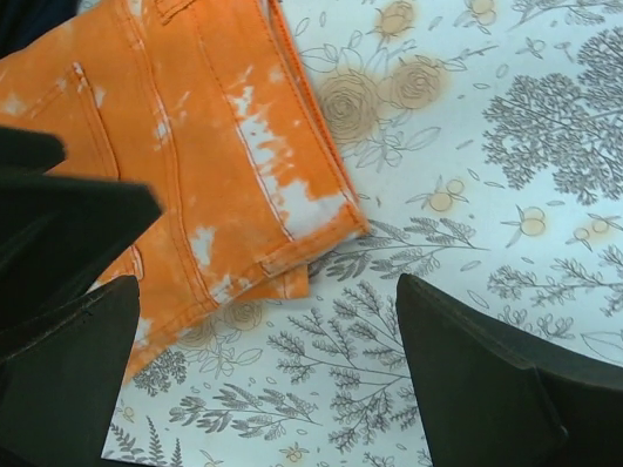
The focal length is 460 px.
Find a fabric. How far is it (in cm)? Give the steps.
Pixel: (170, 88)
Edge pixels: (78, 17), (271, 297)
Span in the image = sqrt((271 - 78)**2 + (297 - 17)**2) = 340 px
Real span ~ 21.8 cm
Depth = focal length * real span / span in the image = 460 * 21.8 / 340 = 29.5 cm
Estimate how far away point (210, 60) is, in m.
0.261
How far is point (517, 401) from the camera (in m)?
0.076
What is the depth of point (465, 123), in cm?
25.0
